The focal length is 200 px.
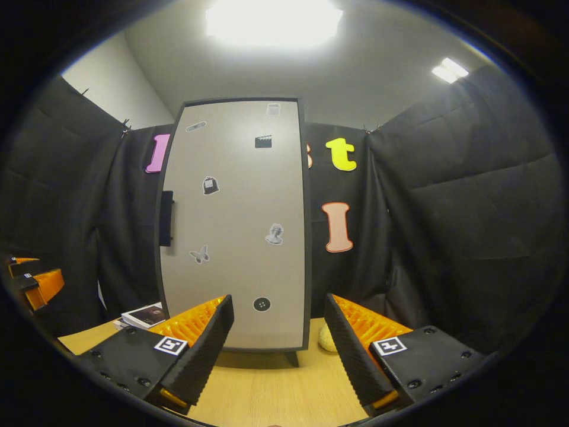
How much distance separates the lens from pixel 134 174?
925mm

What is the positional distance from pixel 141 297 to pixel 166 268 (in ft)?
2.626

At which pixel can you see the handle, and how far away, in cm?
[166,218], 38.3 cm

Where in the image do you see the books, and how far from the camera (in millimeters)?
(143, 316), 377 millimeters

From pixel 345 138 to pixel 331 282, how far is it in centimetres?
110.9

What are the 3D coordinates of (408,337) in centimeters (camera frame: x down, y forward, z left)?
(7.1, 6.0, -6.4)

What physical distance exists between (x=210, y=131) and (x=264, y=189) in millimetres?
244

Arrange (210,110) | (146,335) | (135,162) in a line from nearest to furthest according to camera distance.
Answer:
(146,335), (210,110), (135,162)

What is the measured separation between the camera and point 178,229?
0.391m

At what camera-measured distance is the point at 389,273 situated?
0.799 m

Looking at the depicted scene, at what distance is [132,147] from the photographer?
3.126 ft

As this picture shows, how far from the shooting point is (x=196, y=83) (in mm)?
1687

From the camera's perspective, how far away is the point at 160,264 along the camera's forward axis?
1.213ft

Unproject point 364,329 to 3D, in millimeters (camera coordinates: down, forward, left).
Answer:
(79, 87, -49)

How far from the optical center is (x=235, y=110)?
1.487ft

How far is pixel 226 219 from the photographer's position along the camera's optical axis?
0.405 m

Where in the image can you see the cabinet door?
(235,225)

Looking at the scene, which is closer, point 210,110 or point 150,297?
point 210,110

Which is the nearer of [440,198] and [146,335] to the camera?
[146,335]

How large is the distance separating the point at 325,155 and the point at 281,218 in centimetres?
94.2
